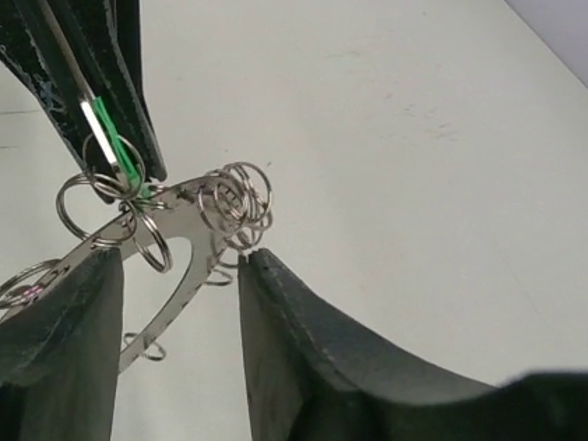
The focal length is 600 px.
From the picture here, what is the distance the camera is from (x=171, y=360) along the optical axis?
406 millimetres

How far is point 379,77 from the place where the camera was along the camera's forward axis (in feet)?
2.201

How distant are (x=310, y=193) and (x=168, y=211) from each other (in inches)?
15.27

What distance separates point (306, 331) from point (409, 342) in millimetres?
395

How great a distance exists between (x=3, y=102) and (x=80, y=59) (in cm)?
41.8

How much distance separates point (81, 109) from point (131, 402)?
0.284 metres

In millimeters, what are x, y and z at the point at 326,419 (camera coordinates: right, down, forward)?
(3, 20, 64)

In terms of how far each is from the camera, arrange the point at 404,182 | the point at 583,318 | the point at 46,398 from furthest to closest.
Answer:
the point at 404,182 → the point at 583,318 → the point at 46,398

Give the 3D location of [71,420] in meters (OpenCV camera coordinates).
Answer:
(-0.031, 0.028, 0.080)

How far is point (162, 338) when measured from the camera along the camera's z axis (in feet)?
1.358

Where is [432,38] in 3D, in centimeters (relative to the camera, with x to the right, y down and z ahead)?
(16.0, -21.8, 74.6)

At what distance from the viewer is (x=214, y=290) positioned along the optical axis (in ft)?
1.478

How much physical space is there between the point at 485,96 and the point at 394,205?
222mm

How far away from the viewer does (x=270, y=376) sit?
0.101 meters

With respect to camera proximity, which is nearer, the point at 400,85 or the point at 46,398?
the point at 46,398

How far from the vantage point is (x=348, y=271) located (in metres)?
0.498

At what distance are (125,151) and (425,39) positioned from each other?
0.655 m

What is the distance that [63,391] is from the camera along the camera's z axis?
75 millimetres

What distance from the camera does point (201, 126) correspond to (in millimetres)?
551

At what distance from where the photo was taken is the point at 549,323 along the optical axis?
52.5 centimetres

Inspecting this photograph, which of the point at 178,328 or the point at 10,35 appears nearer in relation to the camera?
the point at 10,35

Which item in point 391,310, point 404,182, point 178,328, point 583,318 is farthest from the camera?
point 404,182

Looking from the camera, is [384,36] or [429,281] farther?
[384,36]
